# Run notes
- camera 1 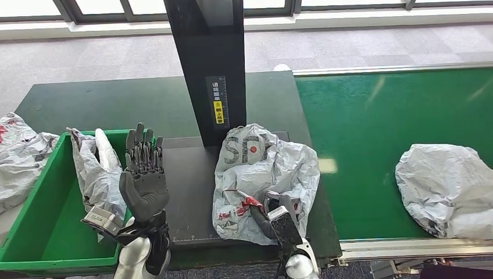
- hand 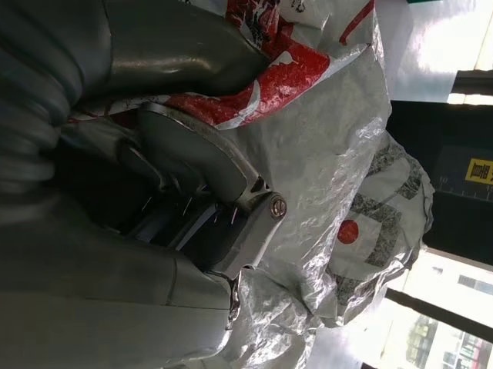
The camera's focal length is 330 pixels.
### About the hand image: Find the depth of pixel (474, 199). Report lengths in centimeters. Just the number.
24.5

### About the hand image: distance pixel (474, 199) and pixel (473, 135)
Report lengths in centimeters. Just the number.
5.6

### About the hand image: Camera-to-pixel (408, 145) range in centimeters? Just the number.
28.9

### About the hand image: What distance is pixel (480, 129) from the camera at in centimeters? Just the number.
25.8

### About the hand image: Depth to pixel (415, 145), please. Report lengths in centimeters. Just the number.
28.6

